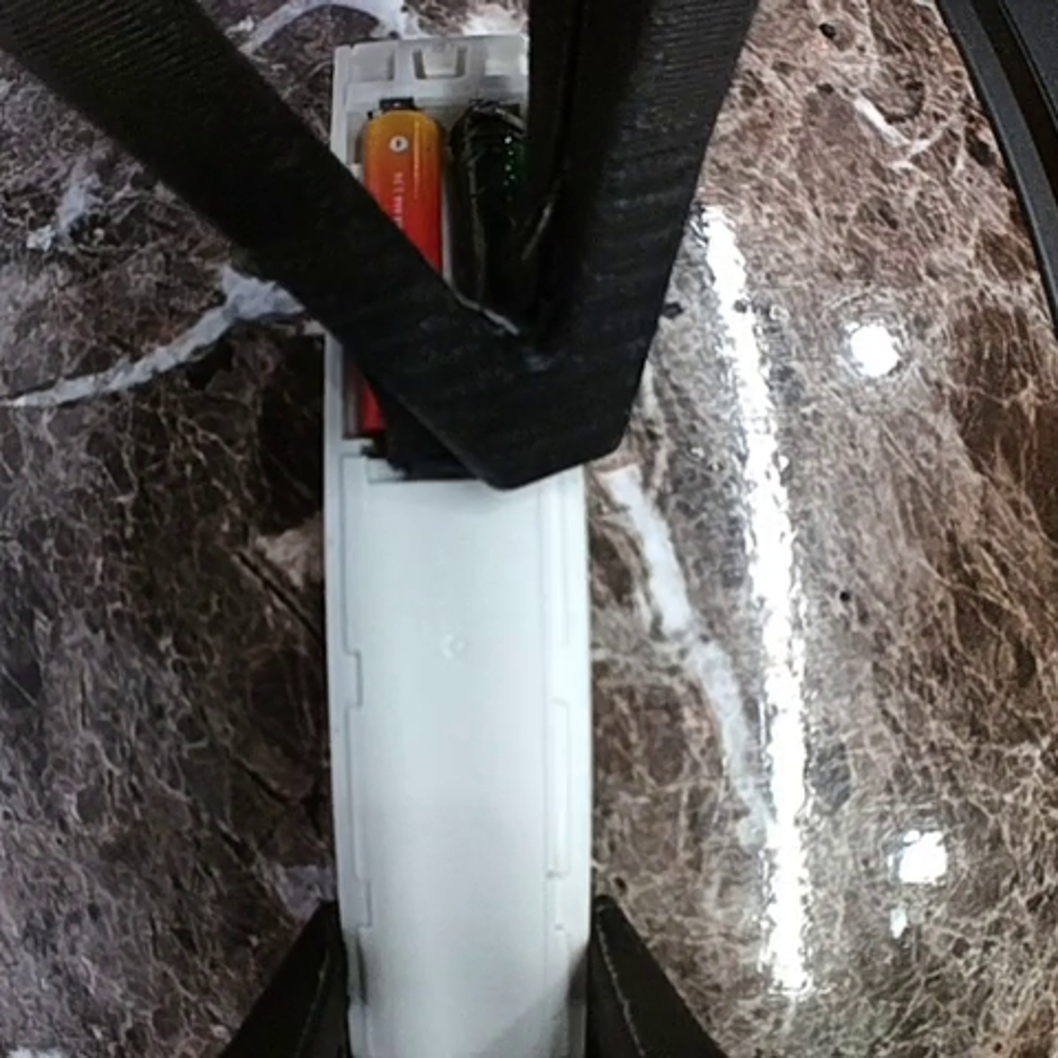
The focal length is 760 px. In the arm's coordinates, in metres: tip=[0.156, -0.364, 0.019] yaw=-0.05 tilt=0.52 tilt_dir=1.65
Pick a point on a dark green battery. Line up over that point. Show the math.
Dark green battery: at (486, 137)
Going straight down, the gripper lands at: (469, 933)
Offset right in the picture ≈ 0.005 m
Offset up in the picture ≈ 0.102 m
Picture right, in the arm's axes = (cos(yaw), sin(yaw)) = (cos(-0.05), sin(-0.05)) = (0.999, -0.050)
Picture up, in the arm's axes = (-sin(yaw), cos(yaw)) = (0.050, 0.999)
Move = offset right × picture right + offset up × picture up = 0.005 × (0.999, -0.050) + 0.102 × (0.050, 0.999) = (0.010, 0.102) m
Goal = tip + move = (0.156, -0.364) + (0.010, 0.102) = (0.166, -0.262) m
Length of the move = √(0.010² + 0.102²) = 0.102 m
Lined up before the move (within 0.02 m)? 0.102 ≥ 0.02, so no
